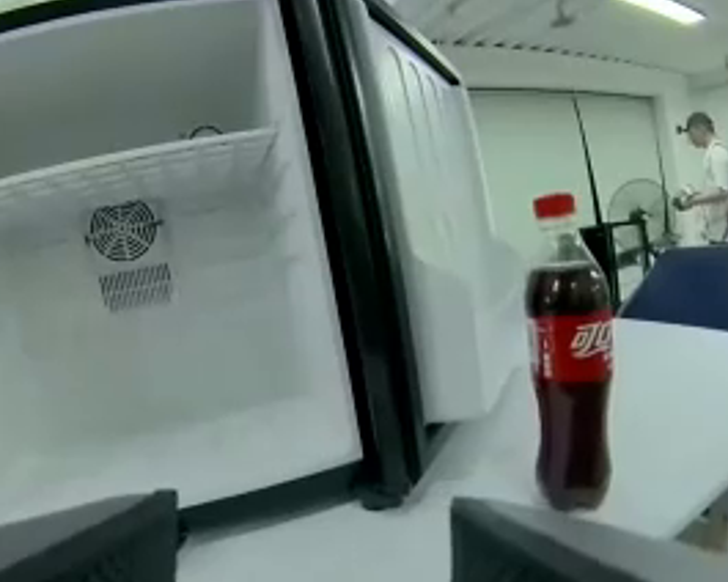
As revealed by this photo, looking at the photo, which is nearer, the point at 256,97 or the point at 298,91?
the point at 298,91

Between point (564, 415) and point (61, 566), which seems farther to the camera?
point (564, 415)

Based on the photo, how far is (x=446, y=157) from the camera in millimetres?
464

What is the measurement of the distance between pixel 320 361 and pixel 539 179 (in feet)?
13.431

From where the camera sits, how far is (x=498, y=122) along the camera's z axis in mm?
3752

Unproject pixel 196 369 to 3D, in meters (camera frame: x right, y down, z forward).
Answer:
(-0.212, 0.100, 0.495)

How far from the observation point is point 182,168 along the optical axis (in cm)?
38.7

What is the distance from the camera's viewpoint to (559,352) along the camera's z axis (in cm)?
28.1

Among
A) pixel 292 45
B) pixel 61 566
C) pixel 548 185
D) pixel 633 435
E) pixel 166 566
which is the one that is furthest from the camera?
pixel 548 185

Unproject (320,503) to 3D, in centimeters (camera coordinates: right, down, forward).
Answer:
(-3.9, 20.2, 36.5)

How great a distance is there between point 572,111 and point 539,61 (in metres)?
0.637

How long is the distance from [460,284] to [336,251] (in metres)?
0.102

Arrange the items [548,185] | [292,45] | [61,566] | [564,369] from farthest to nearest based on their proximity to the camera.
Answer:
[548,185], [292,45], [564,369], [61,566]

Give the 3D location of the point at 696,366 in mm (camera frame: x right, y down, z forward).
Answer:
(448, 97, 483)

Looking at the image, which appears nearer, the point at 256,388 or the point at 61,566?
the point at 61,566

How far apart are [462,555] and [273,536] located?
0.302 meters

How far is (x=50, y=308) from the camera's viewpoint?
1.405ft

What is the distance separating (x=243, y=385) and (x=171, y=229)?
0.220 meters

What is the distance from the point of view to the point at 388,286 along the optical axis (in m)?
0.315

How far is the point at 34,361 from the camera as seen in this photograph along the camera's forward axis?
16.49 inches

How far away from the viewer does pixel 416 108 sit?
407mm

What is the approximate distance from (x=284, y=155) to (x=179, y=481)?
31.2cm

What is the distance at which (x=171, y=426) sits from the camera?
0.477 metres
